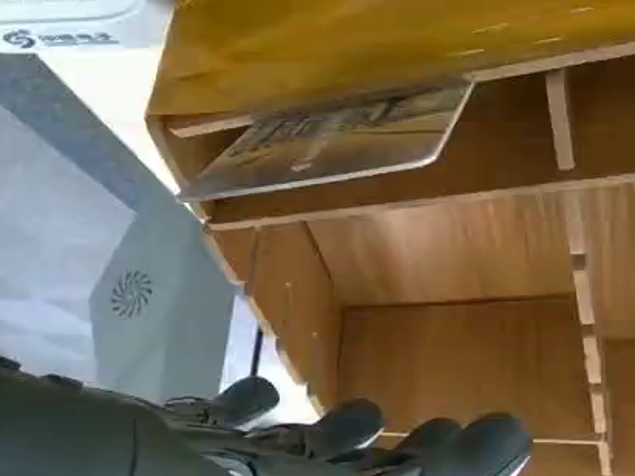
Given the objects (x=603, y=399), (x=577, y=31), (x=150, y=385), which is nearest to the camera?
(x=577, y=31)

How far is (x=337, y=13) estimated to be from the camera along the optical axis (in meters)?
0.166

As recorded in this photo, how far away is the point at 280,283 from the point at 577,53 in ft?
0.417

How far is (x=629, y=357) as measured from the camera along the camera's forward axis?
0.798 ft

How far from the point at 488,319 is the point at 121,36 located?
0.521 ft

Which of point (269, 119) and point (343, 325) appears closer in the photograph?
point (269, 119)

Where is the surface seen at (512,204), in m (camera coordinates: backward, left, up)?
(-0.218, -0.064, 0.011)

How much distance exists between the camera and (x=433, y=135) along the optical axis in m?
0.123

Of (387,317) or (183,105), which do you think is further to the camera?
(387,317)

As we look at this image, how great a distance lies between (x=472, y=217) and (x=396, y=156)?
0.113 m

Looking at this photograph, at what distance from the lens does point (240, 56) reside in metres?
0.173

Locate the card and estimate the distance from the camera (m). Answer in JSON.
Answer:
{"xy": [337, 139], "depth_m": 0.138}

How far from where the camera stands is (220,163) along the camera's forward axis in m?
0.148

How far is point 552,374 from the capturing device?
0.744ft

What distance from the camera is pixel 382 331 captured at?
0.264 m

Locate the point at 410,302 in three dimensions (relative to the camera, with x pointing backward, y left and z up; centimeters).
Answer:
(-26.4, -3.7, -2.6)

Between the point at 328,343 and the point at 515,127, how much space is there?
0.122 metres

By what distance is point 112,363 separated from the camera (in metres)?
1.203
